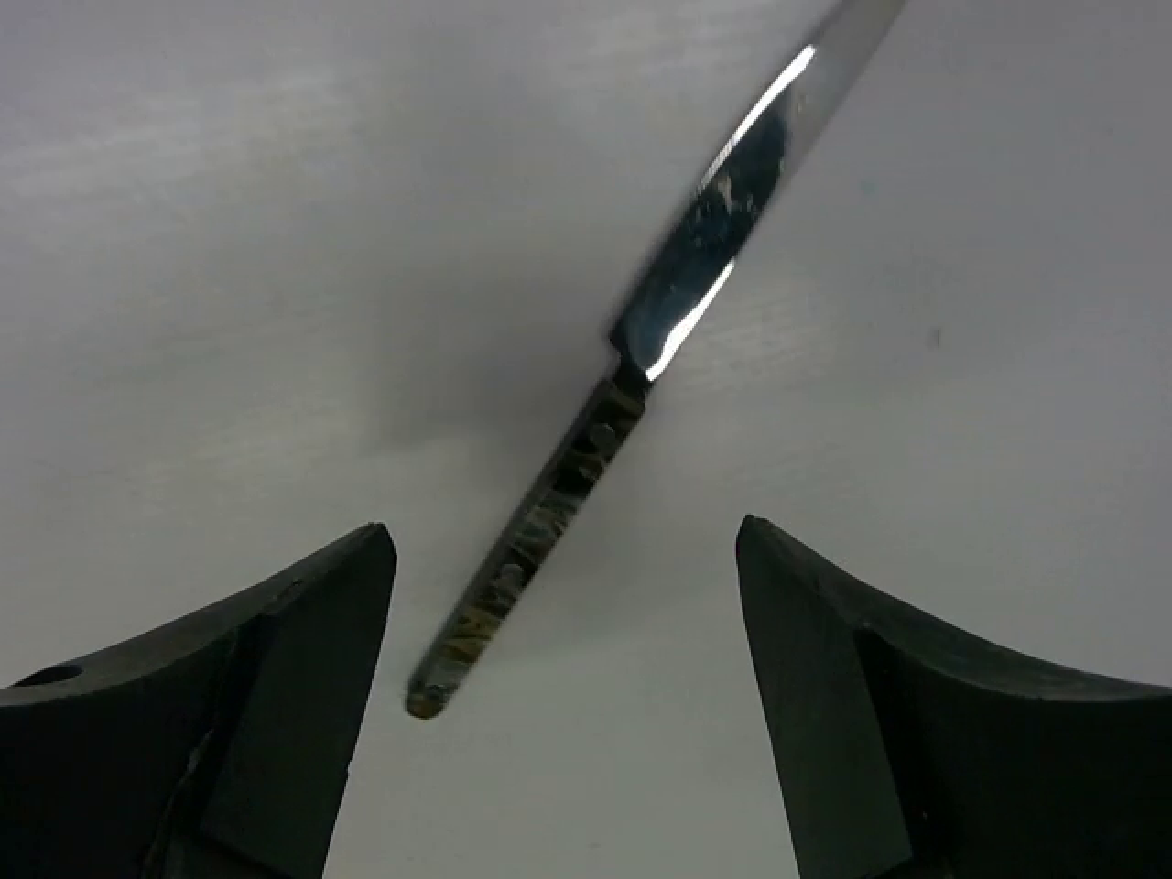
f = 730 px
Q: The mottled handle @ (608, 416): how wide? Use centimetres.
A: 1.4 centimetres
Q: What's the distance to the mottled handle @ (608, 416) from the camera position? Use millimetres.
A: 189 millimetres
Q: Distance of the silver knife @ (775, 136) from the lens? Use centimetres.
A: 16.9 centimetres
